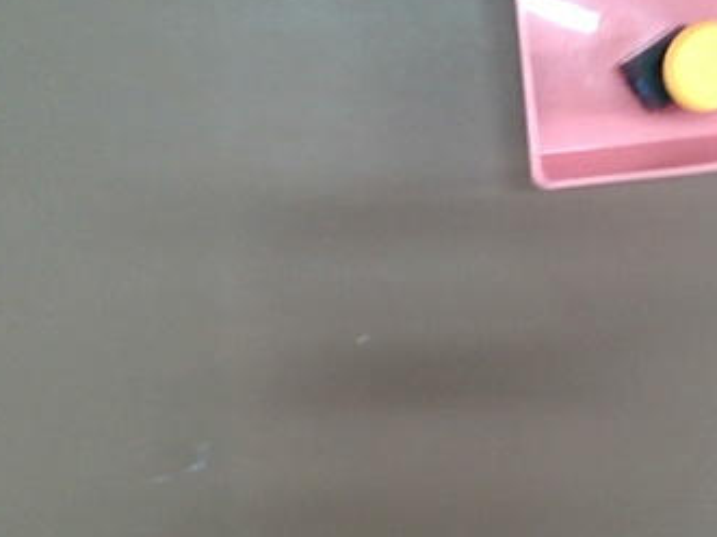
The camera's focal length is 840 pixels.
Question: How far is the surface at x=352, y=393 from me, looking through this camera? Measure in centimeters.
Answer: Approximately 49.6 centimeters.

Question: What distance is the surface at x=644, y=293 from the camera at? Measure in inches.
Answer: 18.4 inches or so.

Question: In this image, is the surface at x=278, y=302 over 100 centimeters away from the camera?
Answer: No

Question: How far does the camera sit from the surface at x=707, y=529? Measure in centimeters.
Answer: About 49.5 centimeters from the camera.

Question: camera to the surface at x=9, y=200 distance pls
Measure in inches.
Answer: 19.2 inches, roughly.

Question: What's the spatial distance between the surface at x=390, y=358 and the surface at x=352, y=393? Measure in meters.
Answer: About 0.032 meters apart.

